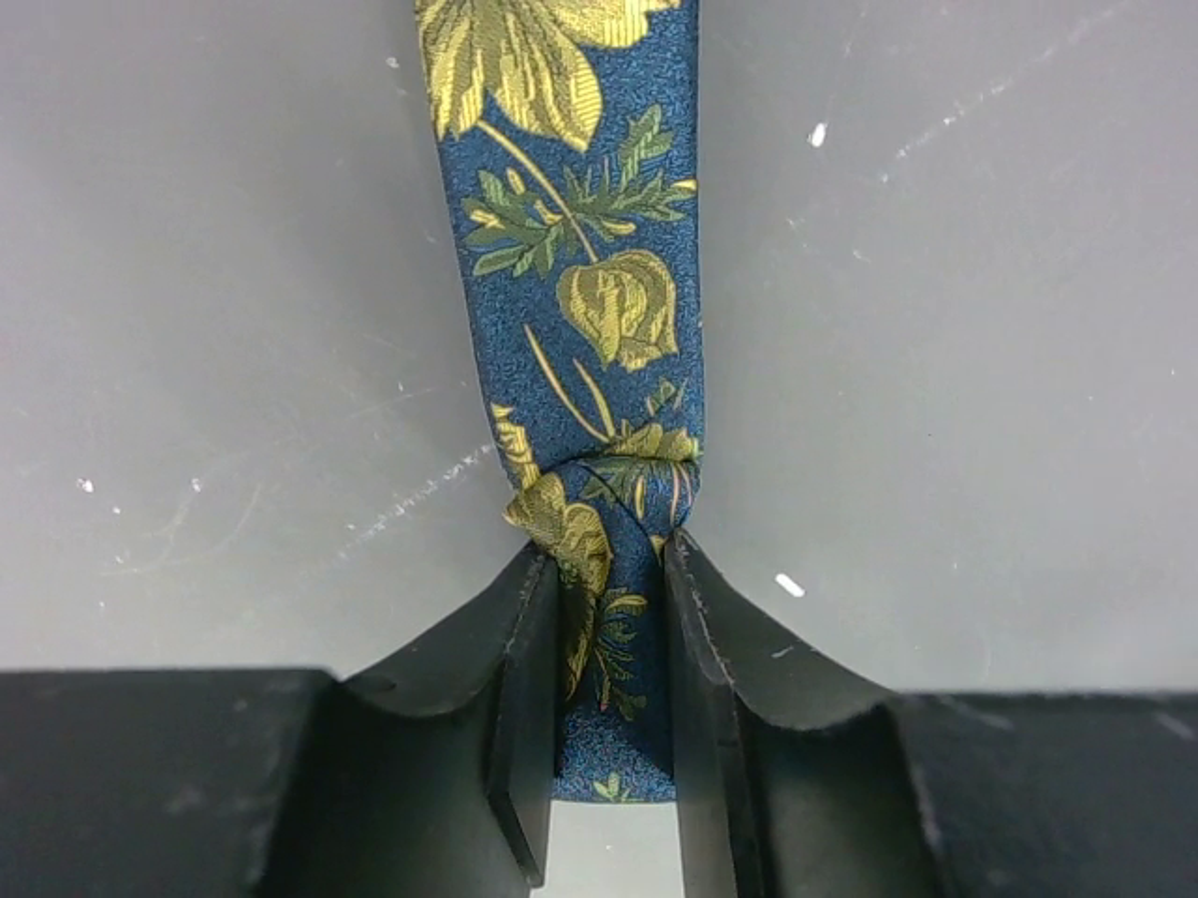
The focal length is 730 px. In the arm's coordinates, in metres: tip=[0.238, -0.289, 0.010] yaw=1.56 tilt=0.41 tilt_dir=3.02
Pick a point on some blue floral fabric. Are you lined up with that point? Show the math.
Blue floral fabric: pixel (558, 98)
Spot straight below the gripper: (613, 544)
Error right in the picture ≈ -0.007 m
Error up in the picture ≈ 0.083 m
Picture right, in the arm's axes = (cos(yaw), sin(yaw)) = (cos(1.56), sin(1.56)) = (0.011, 1.000)
Picture up, in the arm's axes = (-sin(yaw), cos(yaw)) = (-1.000, 0.011)
Move = error right * picture right + error up * picture up = -0.007 * (0.011, 1.000) + 0.083 * (-1.000, 0.011) = (-0.083, -0.006) m
Goal = tip + move = (0.238, -0.289) + (-0.083, -0.006) = (0.155, -0.295) m
Distance to move = sqrt((-0.083)^2 + (-0.006)^2) = 0.083 m
Lined up (within 0.02 m)? 0.083 >= 0.02, so no
